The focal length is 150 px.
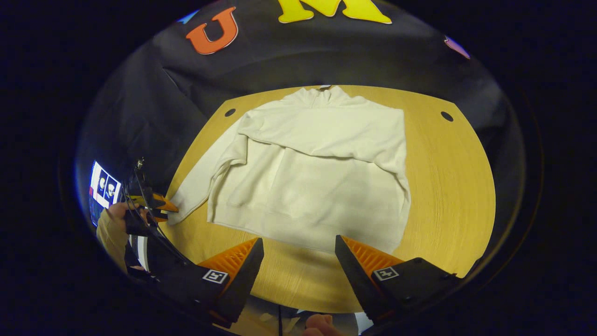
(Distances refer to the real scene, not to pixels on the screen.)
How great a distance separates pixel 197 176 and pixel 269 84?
0.507 m

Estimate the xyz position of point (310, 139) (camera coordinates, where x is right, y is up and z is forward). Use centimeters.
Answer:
(2.6, 8.6, 34.8)

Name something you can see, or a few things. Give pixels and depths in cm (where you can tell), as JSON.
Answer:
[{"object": "table", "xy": [447, 186]}, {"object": "sweater", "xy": [317, 172], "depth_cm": 30.8}]

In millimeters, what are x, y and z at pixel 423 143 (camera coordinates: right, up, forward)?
(313, 80, 280)

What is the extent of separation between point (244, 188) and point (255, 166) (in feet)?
0.211

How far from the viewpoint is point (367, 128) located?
321 mm

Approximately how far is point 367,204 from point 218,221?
1.063ft

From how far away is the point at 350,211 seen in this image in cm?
24.7

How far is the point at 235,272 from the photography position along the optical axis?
75 millimetres

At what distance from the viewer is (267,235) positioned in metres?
0.258

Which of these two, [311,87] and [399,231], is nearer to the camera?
[399,231]

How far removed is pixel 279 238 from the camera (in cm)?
25.3

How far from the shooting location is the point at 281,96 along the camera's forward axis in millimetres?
522

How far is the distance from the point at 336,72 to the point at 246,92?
42.9 cm

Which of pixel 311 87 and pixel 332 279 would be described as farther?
pixel 311 87

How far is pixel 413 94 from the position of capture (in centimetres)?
38.6

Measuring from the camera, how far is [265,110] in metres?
0.474

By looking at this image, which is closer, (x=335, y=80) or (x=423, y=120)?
(x=423, y=120)
